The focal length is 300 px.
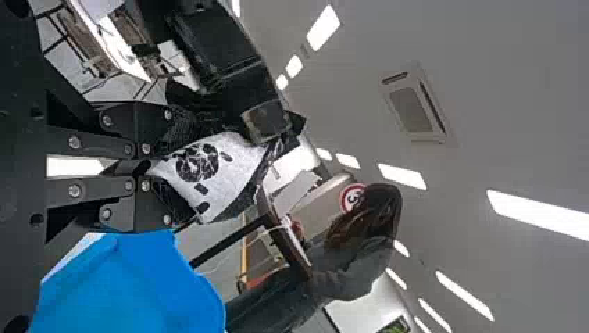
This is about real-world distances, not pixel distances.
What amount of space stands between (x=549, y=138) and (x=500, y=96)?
43.6 centimetres

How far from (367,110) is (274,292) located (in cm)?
358.4

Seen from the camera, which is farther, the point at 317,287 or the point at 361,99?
the point at 361,99

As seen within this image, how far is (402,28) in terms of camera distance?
111.02 inches

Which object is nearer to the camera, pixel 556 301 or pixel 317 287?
pixel 317 287

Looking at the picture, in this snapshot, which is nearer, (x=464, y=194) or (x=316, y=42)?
(x=464, y=194)

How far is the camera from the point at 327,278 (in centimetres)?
131.1

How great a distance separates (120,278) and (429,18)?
2778 mm

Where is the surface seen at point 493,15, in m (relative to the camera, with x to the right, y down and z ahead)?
(1.280, -0.984, 1.964)

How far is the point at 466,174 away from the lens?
319.9cm

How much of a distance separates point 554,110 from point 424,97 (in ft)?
4.13

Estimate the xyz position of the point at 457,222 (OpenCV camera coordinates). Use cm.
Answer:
(208.0, 75.7, 393.7)

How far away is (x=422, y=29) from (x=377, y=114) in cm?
173.1

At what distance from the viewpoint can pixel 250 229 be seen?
1.26 m

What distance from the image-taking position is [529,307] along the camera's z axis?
355.0cm

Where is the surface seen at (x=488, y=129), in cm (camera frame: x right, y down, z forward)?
(161.6, -30.3, 255.9)

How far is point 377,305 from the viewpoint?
8573mm

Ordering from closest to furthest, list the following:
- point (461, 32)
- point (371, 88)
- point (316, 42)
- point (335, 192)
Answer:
point (461, 32) < point (371, 88) < point (316, 42) < point (335, 192)

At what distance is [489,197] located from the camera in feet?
9.73

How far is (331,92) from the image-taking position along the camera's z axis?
5285mm

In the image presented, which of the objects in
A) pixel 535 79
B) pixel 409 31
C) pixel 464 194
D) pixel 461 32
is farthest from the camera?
pixel 464 194

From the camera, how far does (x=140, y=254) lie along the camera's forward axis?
1.654 ft

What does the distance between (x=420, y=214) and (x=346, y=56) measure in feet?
8.91
